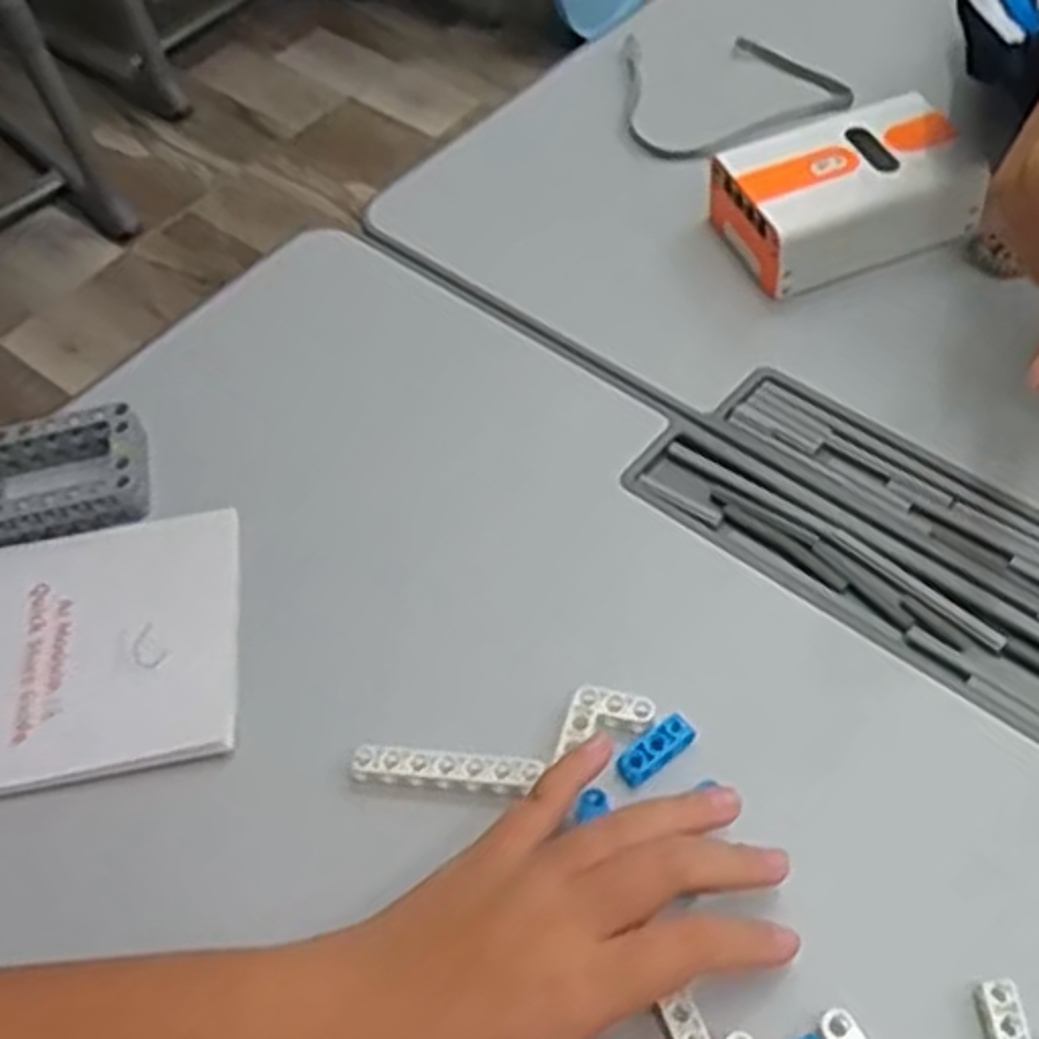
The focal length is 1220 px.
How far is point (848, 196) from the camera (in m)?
0.565
